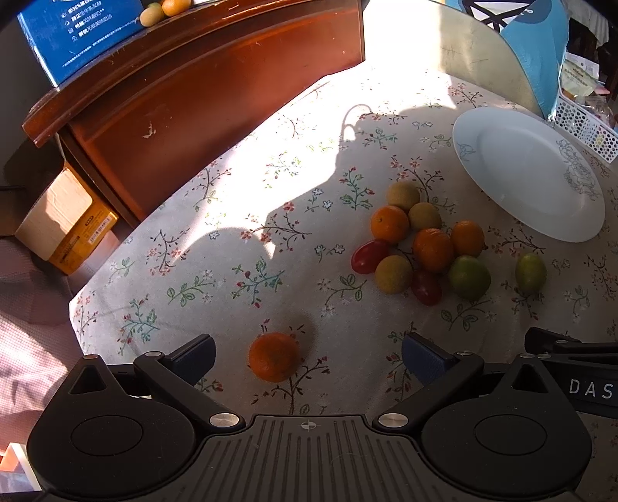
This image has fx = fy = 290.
**To push the separate green fruit at (530, 273) aside, should the gripper travel along the right or left part of the frame?**
right

**After rotating the photo 90 degrees counterclockwise, is the separate green fruit at (530, 273) lower or higher than the lone orange at (273, 356)?**
higher

